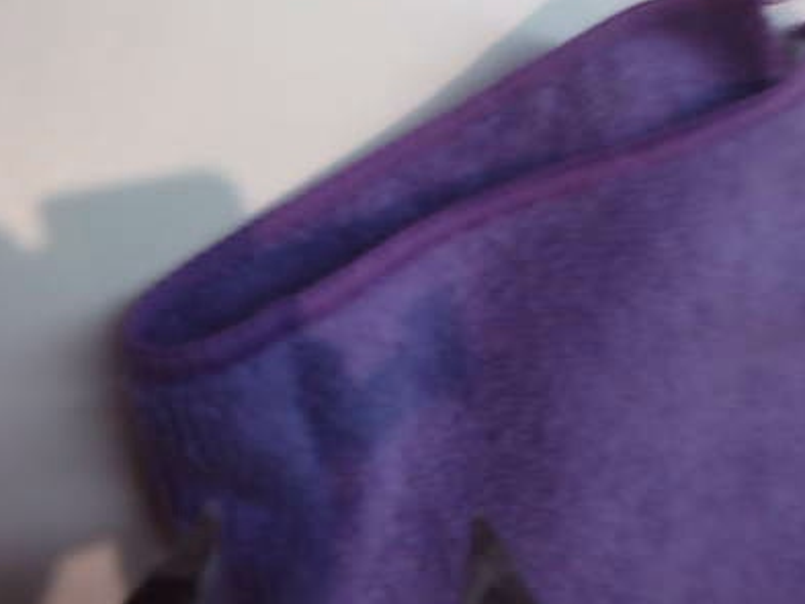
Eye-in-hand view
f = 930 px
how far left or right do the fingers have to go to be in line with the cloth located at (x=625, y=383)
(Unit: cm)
It comes to 4.3 centimetres to the right.
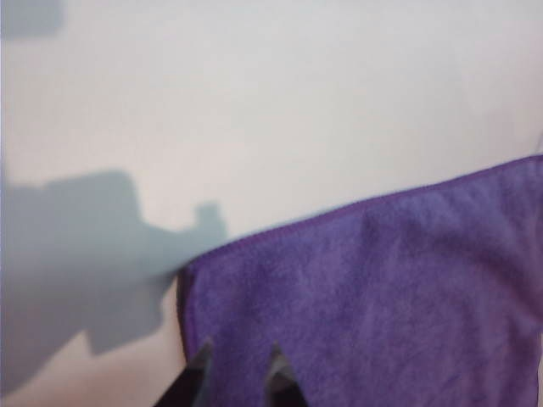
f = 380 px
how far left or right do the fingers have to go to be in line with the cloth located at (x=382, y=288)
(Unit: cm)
It comes to 6.4 centimetres to the right.
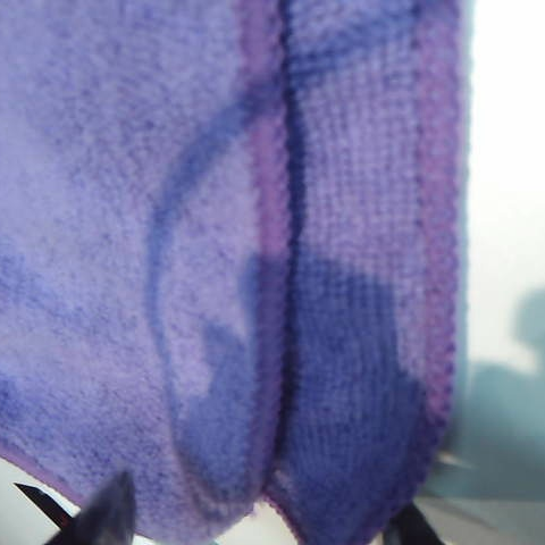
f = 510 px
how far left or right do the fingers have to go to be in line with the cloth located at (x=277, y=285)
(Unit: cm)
It comes to 0.4 centimetres to the right.
